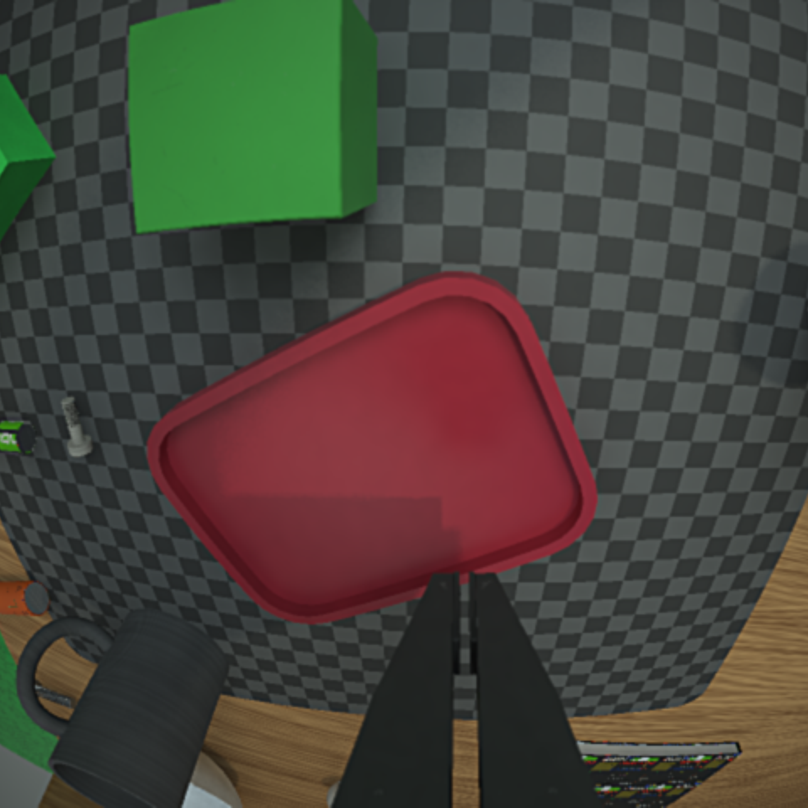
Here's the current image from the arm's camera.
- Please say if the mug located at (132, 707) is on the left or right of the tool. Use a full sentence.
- To bring the tool in line with the mug located at (132, 707), nudge it left.
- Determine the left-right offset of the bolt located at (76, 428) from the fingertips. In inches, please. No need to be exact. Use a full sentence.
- For the fingers to line up with the bolt located at (76, 428), the hand should shift 6 in to the left.
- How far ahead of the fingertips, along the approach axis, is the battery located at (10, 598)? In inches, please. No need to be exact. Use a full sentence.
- Along the tool axis, the battery located at (10, 598) sits beyond the tool tip by 1 in.
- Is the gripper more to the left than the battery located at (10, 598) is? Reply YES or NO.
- NO
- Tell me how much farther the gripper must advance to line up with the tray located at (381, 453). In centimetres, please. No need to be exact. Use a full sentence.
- The fingertips would draw even with the tray located at (381, 453) after a forward move of 5 cm.
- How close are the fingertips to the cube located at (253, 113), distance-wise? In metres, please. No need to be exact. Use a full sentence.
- Measured at the fingertips, my distance to the cube located at (253, 113) is 0.14 m.
